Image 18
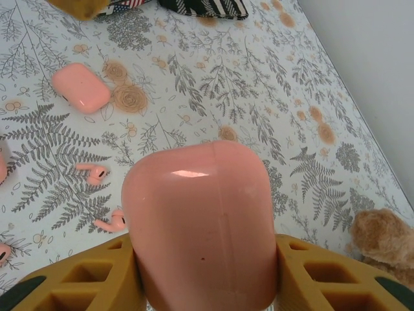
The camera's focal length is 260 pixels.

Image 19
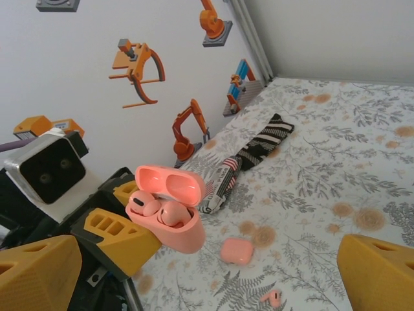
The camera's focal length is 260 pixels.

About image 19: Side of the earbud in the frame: left.
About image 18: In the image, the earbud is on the left.
